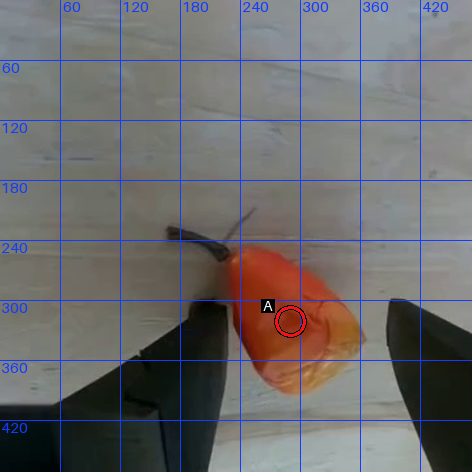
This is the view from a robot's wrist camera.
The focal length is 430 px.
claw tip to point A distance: 1.9cm.
